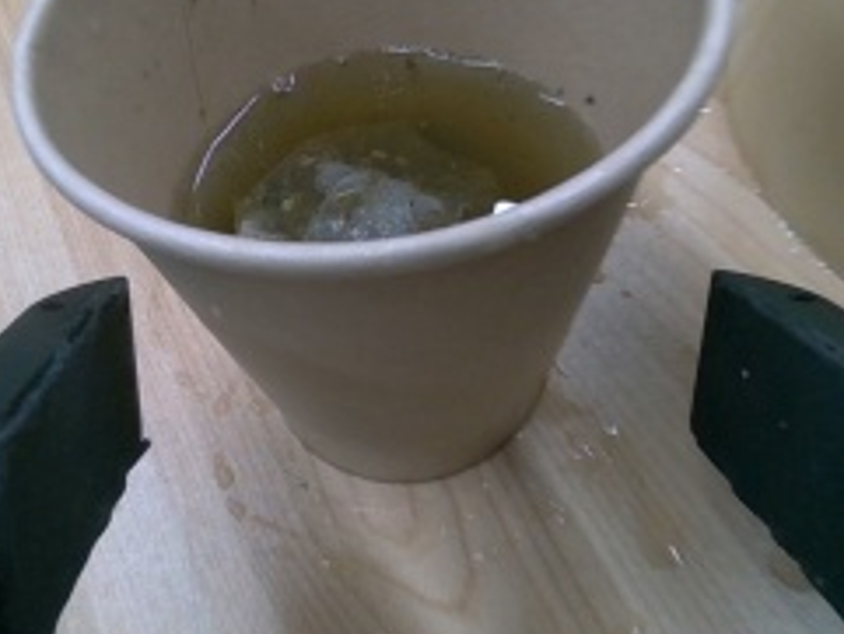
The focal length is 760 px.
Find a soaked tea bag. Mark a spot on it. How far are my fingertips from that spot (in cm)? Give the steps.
Where the fingertips would meet: pixel (412, 306), depth ~ 11.2 cm
Soaked tea bag: pixel (365, 183), depth ~ 11.4 cm
Ahead = object depth - fingertip depth = 11.4 - 11.2 = 0.2 cm
Right of the fingertips ~ -0.7 cm
Down from the fingertips ~ -1.8 cm
Distance = sqrt(ahead**2 + right**2 + down**2) = sqrt(0.2**2 + (-0.7)**2 + (-1.8)**2) = 1.9 cm
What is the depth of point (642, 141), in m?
0.07
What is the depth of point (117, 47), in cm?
9.8
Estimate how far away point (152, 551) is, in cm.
13.3
